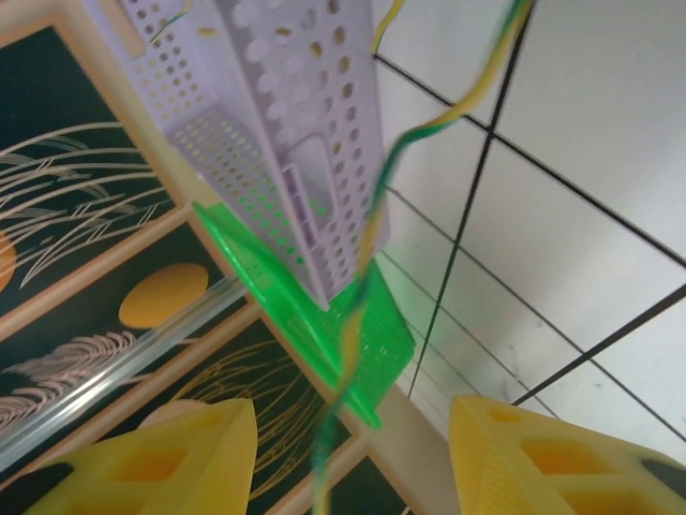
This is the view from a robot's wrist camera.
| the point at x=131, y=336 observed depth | 84.2 cm |
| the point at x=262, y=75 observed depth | 17.6 cm |
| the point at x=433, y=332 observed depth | 42.0 cm |
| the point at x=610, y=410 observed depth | 25.4 cm |
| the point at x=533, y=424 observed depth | 7.4 cm |
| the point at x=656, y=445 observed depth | 23.9 cm |
